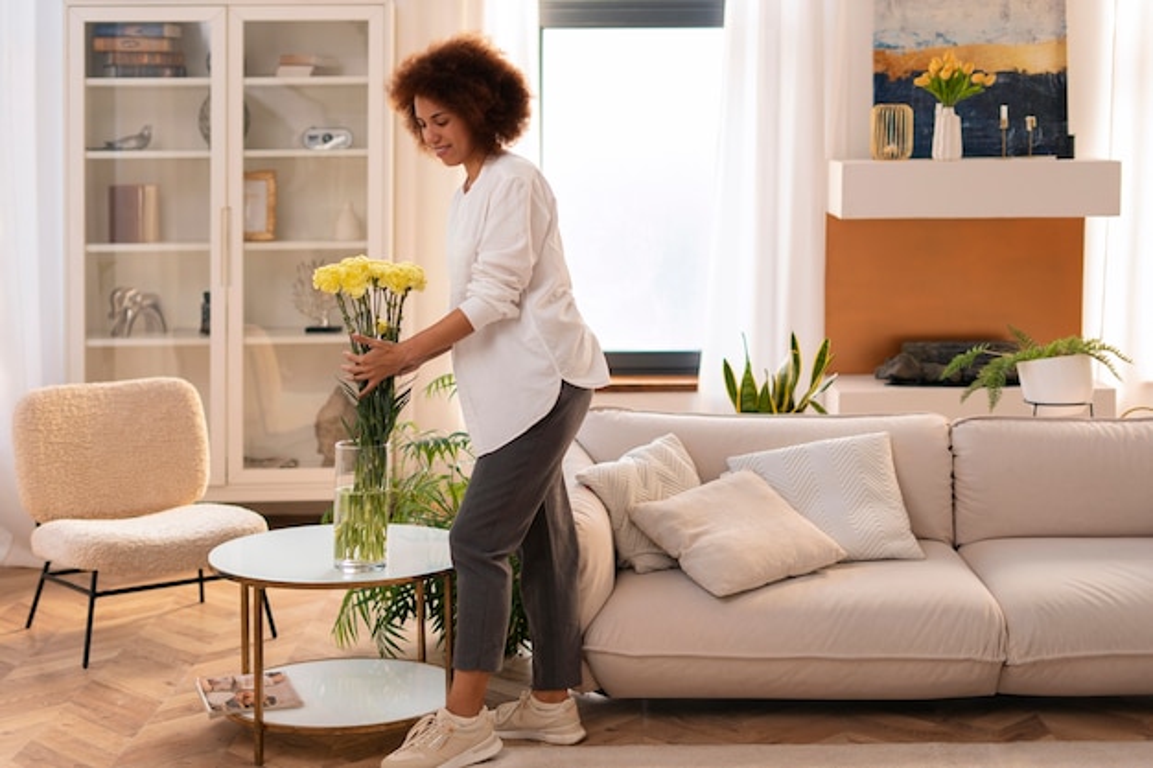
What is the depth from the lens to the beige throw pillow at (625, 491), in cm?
405.9
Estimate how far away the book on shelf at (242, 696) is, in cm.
380.8
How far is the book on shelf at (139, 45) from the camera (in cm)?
568.0
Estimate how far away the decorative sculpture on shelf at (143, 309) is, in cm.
579.7
